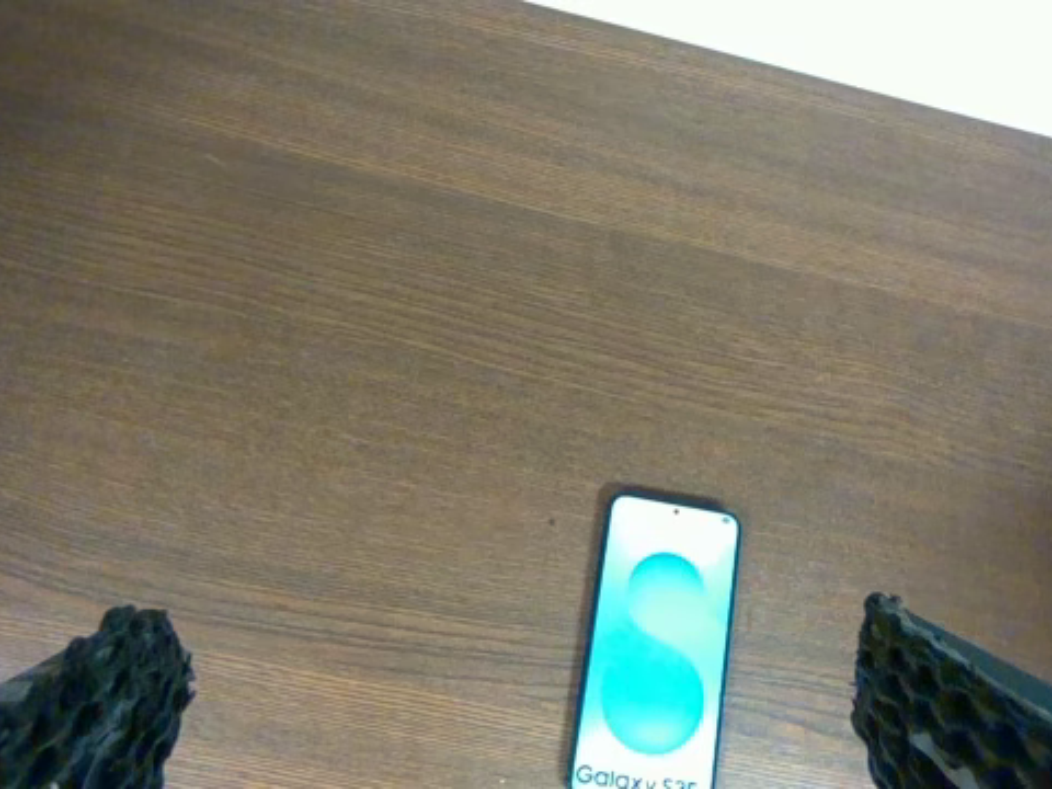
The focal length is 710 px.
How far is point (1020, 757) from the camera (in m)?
0.068
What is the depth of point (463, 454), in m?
0.396
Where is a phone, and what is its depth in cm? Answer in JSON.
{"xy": [662, 605], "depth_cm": 38.2}
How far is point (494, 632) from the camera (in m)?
0.377
